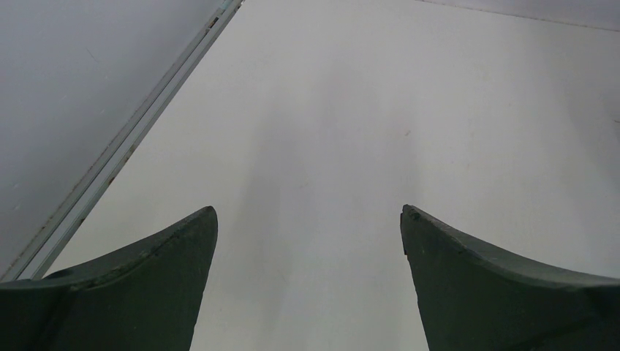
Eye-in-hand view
How much distance separates the camera from point (587,246), in m? -> 0.242m.
Is it more than 0.6m from the camera to the white counter at (351,103)? Return a boolean. -> False
Estimate the camera's range to point (271,109). (in m) -> 0.317m.
